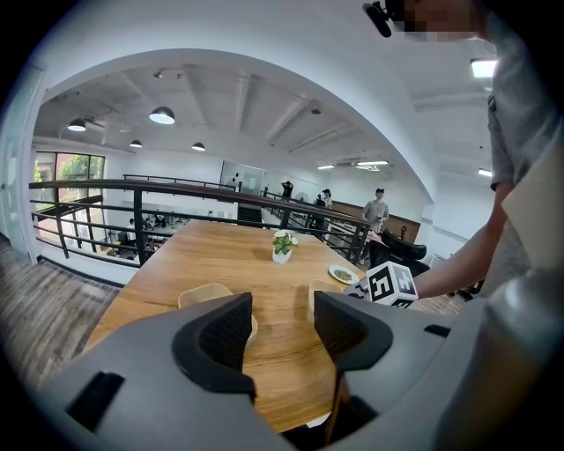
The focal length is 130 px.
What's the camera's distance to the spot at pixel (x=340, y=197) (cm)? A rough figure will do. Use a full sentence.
From where the picture was taken, the spot at pixel (x=340, y=197) is about 526 centimeters away.
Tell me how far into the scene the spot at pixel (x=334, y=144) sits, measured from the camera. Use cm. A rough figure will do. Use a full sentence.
The spot at pixel (x=334, y=144) appears at a camera distance of 414 centimeters.
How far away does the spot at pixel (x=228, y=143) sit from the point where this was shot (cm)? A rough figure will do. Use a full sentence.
The distance between the lens and the spot at pixel (x=228, y=143) is 465 centimeters.
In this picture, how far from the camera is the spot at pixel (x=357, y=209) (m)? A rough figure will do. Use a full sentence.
The z-distance from the camera to the spot at pixel (x=357, y=209) is 4.63 meters.
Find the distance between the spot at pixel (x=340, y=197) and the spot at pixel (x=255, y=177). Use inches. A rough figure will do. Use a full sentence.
A string stretched from the spot at pixel (x=340, y=197) to the spot at pixel (x=255, y=177) would measure 146 inches.
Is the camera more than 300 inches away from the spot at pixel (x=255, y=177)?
no
